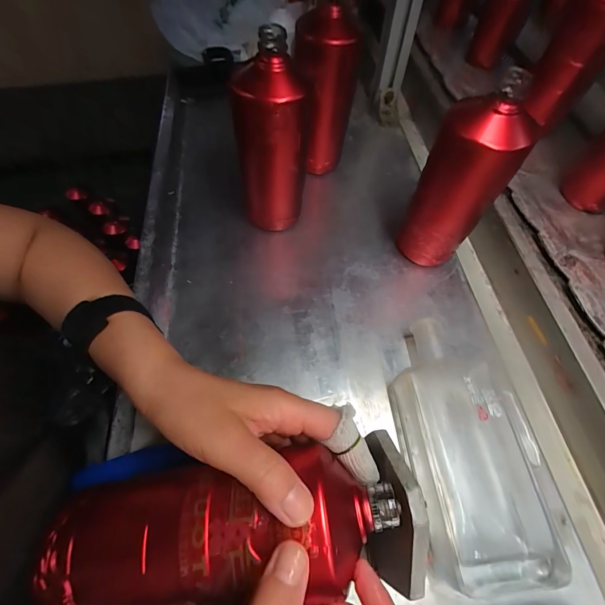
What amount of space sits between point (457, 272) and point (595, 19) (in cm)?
37.2

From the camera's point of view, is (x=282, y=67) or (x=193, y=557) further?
(x=282, y=67)

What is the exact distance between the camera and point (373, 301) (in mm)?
414

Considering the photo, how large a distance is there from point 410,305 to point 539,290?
0.472ft

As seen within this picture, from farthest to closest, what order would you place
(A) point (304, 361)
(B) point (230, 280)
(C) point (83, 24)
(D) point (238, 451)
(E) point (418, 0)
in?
(C) point (83, 24)
(E) point (418, 0)
(B) point (230, 280)
(A) point (304, 361)
(D) point (238, 451)

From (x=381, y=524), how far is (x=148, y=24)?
101.3 cm

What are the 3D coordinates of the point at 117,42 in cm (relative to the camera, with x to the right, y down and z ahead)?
(-50.4, -70.9, 90.2)

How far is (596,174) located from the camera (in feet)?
1.481

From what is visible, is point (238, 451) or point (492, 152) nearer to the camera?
point (238, 451)

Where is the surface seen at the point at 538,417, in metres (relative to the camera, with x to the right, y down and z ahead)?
(0.271, 0.133, 0.380)

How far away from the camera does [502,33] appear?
0.677 metres

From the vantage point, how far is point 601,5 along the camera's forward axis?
0.416m

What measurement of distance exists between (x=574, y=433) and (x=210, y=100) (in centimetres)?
71.0

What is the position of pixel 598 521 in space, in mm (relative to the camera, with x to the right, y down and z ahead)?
(290, 214, 323)

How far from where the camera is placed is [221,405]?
19.3 centimetres

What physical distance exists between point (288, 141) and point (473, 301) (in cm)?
30.6

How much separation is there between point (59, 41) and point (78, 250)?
1195 mm

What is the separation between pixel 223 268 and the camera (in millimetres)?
426

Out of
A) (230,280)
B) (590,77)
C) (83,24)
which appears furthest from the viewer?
(83,24)

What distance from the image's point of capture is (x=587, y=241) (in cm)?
44.3

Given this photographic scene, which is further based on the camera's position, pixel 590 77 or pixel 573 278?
pixel 590 77

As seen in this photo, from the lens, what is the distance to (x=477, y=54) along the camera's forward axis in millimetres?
716

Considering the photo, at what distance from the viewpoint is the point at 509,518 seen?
0.283 m
